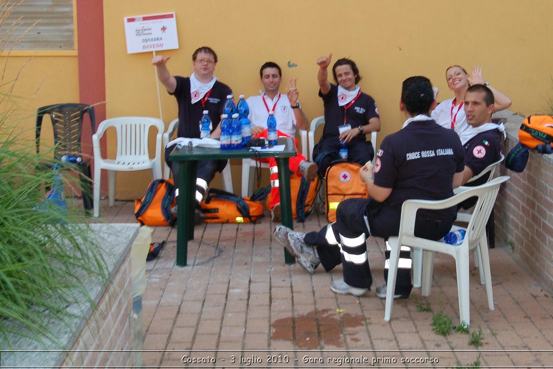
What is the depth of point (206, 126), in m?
5.613
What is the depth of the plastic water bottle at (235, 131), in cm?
491.4
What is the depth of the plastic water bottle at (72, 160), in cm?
584.4
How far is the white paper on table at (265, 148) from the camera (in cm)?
478.1
